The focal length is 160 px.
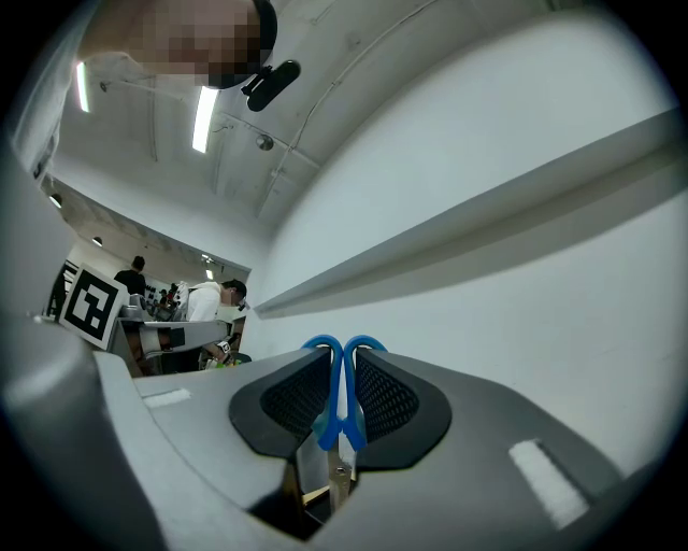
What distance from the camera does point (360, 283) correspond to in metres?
0.772

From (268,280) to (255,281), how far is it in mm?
778

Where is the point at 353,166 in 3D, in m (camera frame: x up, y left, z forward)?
(0.705, -0.050, 1.004)

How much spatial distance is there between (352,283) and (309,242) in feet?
1.568

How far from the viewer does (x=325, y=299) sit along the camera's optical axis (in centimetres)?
97.6

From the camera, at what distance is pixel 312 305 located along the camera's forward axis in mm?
1082

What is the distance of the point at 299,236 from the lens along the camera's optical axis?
1.367 meters

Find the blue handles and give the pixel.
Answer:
[337, 420]

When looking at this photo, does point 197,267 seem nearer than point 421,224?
No

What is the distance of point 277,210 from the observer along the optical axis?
8.171 feet

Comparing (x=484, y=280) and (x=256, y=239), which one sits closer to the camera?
(x=484, y=280)

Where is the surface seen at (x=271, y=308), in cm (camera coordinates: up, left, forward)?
(-48.4, 91.3, 185.8)

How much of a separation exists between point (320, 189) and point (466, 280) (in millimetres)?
1363

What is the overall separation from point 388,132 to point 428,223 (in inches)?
31.04

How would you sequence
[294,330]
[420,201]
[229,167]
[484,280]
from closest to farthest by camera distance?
[484,280] < [420,201] < [294,330] < [229,167]

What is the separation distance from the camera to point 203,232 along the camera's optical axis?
2010 millimetres

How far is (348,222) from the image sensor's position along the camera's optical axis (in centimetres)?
76.2

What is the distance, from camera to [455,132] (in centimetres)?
41.3
